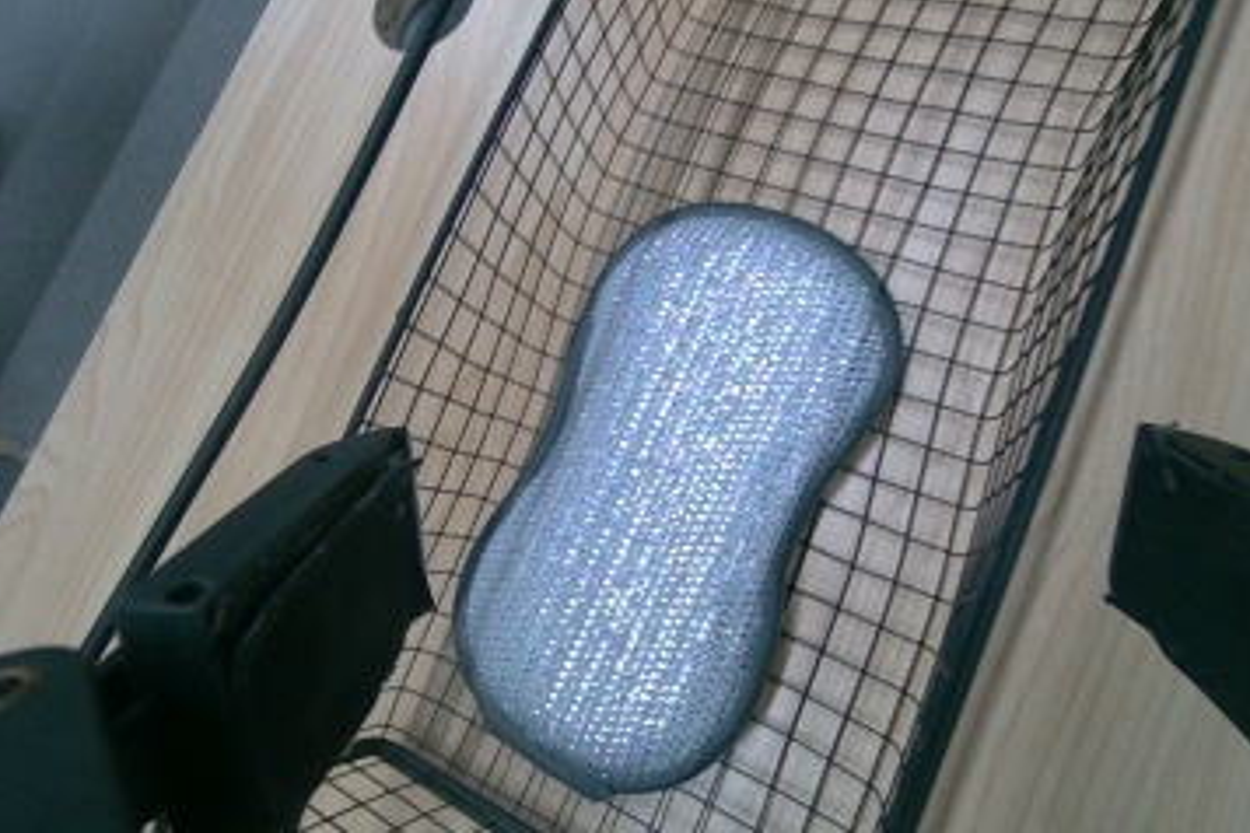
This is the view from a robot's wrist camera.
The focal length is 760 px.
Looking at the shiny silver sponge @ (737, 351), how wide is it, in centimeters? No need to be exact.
roughly 8 centimeters
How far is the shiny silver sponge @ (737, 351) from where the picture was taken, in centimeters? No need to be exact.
Its depth is about 22 centimeters.
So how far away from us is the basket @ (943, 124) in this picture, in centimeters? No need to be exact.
I'd estimate 24 centimeters.
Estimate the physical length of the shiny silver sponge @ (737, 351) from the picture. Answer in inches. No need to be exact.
Maybe 7 inches.
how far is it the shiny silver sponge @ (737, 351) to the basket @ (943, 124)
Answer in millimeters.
roughly 100 millimeters
